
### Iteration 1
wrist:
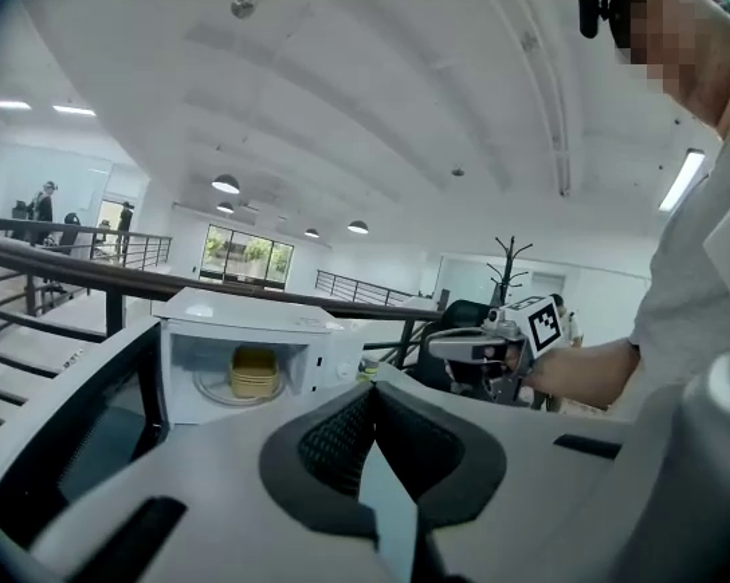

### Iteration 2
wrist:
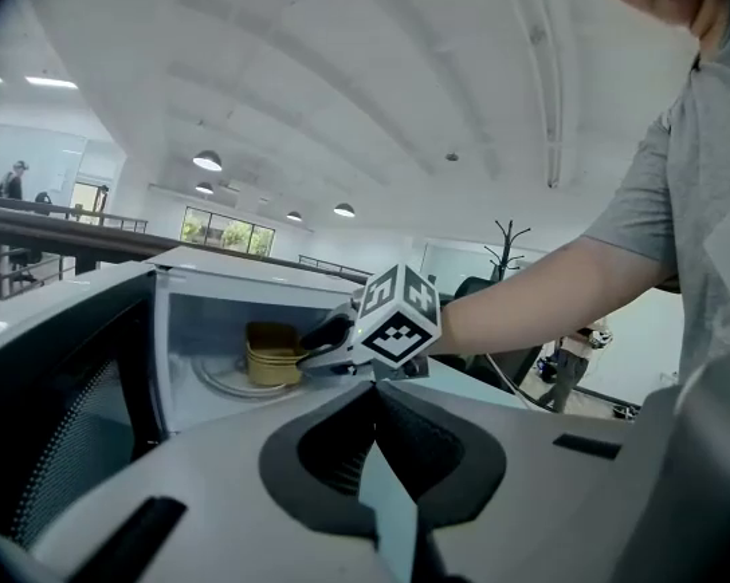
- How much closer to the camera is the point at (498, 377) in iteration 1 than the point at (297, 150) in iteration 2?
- 3.70 m
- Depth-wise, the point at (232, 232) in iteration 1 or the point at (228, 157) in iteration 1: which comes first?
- the point at (228, 157) in iteration 1
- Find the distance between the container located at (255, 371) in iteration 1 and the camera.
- approx. 0.48 m
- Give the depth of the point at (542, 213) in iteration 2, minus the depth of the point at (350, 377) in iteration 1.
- 2.33 m
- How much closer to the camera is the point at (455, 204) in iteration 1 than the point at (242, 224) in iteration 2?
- 1.53 m
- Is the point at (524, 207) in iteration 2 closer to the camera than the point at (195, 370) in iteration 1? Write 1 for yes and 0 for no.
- 0
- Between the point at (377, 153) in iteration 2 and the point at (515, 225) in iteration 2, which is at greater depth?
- the point at (377, 153) in iteration 2
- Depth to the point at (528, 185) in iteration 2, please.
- approx. 2.96 m
